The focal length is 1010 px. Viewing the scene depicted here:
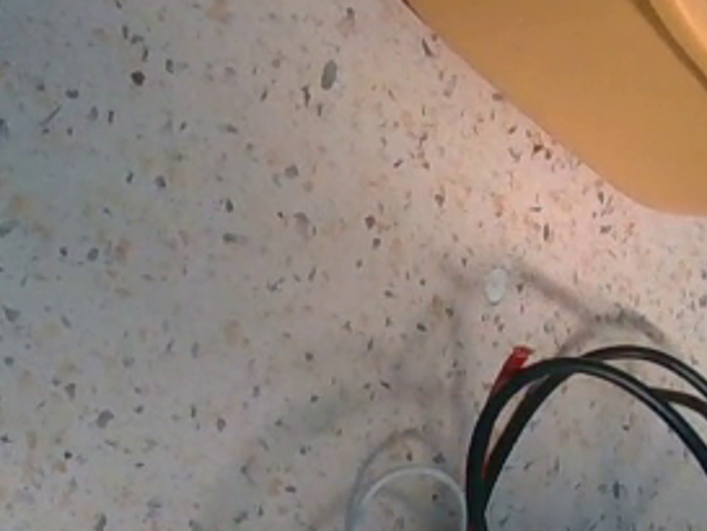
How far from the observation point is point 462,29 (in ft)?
0.650

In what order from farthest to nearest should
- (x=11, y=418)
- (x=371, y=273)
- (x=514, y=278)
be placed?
1. (x=514, y=278)
2. (x=371, y=273)
3. (x=11, y=418)

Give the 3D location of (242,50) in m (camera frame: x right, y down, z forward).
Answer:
(-0.020, -0.038, 0.184)

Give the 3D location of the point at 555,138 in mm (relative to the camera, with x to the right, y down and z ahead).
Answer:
(42, -26, 228)

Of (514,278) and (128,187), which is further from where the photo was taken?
(514,278)

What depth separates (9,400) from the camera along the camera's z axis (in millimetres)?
156

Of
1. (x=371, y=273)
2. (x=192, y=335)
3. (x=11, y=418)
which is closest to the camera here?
(x=11, y=418)

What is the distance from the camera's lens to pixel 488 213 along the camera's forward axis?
22.8 centimetres

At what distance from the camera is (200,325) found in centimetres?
18.0

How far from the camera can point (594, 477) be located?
25.8 cm

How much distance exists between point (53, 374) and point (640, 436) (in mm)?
168

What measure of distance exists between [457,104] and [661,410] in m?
0.092

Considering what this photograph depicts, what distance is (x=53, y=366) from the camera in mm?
161

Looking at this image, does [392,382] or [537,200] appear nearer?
[392,382]

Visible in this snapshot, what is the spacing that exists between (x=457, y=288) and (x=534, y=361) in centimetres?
3.2

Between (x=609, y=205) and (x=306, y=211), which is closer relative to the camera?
(x=306, y=211)

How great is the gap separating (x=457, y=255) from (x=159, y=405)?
0.078 meters

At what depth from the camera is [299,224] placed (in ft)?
0.636

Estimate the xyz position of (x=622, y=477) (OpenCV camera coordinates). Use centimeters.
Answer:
(6.9, 5.5, 26.7)

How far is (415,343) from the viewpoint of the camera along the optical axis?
215 mm

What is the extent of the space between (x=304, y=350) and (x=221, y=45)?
58mm

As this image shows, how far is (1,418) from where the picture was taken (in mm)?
155

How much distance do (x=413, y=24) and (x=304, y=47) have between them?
2.8 cm
